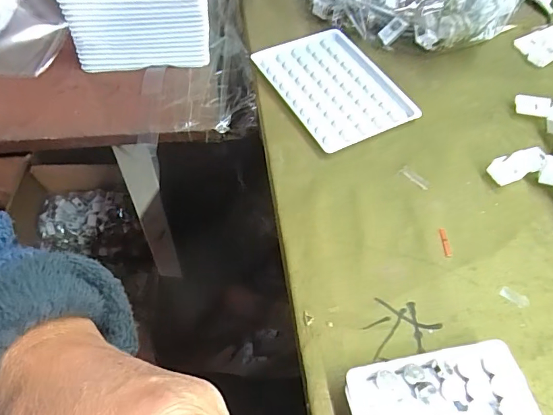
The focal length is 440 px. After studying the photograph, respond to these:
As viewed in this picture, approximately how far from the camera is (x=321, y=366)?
0.25 metres

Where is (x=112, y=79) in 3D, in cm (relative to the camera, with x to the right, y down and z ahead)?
(-16.6, -12.9, 44.1)

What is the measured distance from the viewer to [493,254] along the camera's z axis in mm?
293

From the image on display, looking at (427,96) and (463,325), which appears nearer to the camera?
(463,325)

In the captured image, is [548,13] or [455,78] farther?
[548,13]

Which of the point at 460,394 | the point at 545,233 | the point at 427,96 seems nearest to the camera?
the point at 460,394

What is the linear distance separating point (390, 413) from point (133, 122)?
32.1cm

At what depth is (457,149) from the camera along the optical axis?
348 mm

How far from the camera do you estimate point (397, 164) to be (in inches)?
13.20

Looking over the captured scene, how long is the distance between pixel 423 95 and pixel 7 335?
0.35 metres

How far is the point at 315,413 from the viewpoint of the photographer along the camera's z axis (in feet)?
0.77

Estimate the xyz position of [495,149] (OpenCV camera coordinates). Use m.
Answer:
(0.176, -0.047, 0.351)

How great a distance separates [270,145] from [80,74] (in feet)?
0.77

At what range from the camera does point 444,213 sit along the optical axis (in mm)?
311

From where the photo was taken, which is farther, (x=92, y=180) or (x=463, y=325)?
(x=92, y=180)

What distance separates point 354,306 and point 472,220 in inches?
4.37

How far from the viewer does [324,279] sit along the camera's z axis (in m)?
0.28

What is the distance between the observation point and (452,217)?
308 mm

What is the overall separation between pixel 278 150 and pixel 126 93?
19.2 centimetres

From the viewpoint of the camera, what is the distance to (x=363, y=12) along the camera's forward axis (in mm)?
396

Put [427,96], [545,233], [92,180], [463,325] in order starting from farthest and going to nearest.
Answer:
[92,180] → [427,96] → [545,233] → [463,325]

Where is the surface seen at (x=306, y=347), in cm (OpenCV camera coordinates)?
(1.8, 8.2, 25.5)

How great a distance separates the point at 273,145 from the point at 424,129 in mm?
125
